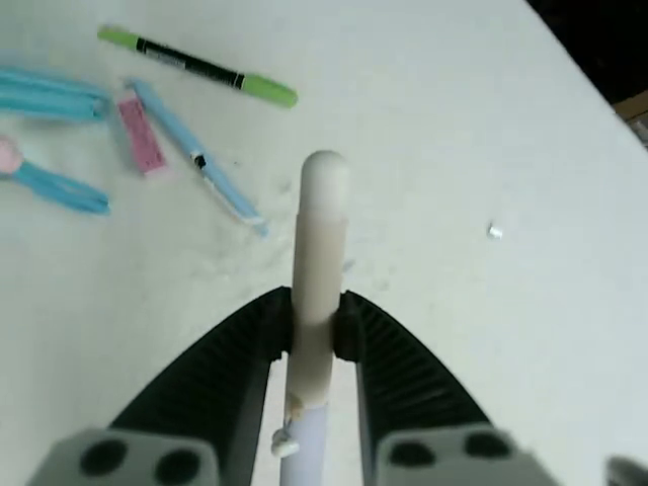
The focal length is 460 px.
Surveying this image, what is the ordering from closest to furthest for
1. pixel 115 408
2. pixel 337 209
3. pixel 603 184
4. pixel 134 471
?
1. pixel 134 471
2. pixel 337 209
3. pixel 115 408
4. pixel 603 184

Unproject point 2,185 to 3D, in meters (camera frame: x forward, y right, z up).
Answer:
(0.290, -0.211, 0.037)

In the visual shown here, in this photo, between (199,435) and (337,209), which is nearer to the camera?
(199,435)

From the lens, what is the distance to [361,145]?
345 mm

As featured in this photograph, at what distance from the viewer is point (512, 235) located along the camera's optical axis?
0.36m

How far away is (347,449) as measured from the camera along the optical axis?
311mm

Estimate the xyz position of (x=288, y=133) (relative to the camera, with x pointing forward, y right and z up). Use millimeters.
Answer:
(331, -34, 80)

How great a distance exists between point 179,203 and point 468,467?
0.27 meters

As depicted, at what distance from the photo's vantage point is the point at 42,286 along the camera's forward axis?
0.943 ft

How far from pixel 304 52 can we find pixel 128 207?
0.563ft

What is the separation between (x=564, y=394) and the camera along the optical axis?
0.35 metres

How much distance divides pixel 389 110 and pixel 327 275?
259mm

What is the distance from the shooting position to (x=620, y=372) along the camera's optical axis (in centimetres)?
36.2

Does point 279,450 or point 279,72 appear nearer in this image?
point 279,450

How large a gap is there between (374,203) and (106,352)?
8.11 inches

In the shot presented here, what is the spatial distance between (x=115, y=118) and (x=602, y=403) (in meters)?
0.41

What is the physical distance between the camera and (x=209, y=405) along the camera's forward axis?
0.09 m

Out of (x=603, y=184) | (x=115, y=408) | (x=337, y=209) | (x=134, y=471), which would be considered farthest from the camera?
(x=603, y=184)

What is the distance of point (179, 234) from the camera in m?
0.31

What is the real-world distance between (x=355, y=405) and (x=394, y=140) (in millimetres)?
197

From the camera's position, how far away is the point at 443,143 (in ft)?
1.19

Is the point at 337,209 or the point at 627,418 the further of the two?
the point at 627,418

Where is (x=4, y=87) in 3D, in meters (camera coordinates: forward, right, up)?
(0.272, -0.197, 0.093)
